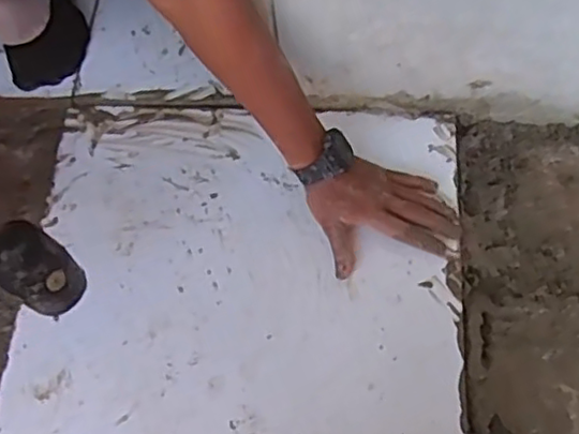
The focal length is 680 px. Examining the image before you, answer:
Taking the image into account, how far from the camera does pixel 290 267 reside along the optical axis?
0.798 m

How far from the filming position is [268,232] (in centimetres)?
82.1

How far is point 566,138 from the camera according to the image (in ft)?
2.925

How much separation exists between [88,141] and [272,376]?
0.395 m

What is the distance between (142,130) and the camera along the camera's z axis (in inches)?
35.67

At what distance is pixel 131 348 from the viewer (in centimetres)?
77.0

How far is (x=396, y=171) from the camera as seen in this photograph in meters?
0.827

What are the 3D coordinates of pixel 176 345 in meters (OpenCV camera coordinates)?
(-0.122, 0.143, 0.767)

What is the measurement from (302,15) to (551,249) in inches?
15.90

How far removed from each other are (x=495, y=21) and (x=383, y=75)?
5.84 inches

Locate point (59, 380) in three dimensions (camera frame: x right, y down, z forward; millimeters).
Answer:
(-245, 178, 760)

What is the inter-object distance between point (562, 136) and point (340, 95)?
305mm

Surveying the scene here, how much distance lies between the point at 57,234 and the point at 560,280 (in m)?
0.603

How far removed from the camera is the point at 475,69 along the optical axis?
2.654ft

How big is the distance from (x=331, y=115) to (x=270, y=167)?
10.8cm

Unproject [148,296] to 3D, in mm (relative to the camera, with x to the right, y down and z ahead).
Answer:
(-158, 91, 798)

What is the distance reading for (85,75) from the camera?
95.4 centimetres

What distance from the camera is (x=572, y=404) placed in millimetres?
725
